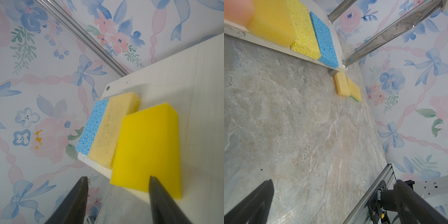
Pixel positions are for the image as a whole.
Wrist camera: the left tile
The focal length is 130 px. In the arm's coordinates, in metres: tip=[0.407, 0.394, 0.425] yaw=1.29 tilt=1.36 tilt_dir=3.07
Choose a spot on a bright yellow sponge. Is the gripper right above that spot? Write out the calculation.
Bright yellow sponge: at (146, 147)
Spot straight below the gripper: (144, 193)
Error right in the image ≈ 0.013 m
Error up in the image ≈ 0.036 m
Image right, in the arm's axes = (cos(yaw), sin(yaw)) = (cos(1.29), sin(1.29)) = (0.277, 0.961)
Image up, in the arm's axes = (-sin(yaw), cos(yaw)) = (-0.961, 0.277)
Move = error right × image right + error up × image up = 0.013 × (0.277, 0.961) + 0.036 × (-0.961, 0.277) = (-0.031, 0.022) m
New position = tip + move = (0.407, 0.394) + (-0.031, 0.022) = (0.376, 0.416) m
Length of the move = √((-0.031)² + 0.022²) = 0.038 m
Lined up (within 0.02 m)? 0.038 ≥ 0.02, so no
